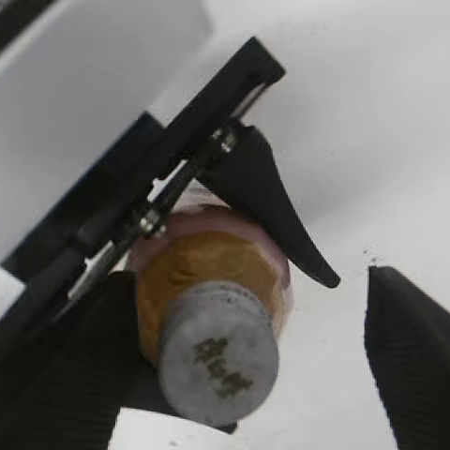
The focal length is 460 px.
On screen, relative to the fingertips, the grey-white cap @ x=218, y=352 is lower.
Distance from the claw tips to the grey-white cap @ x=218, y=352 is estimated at 2.3 cm.
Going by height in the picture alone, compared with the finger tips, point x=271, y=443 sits lower.
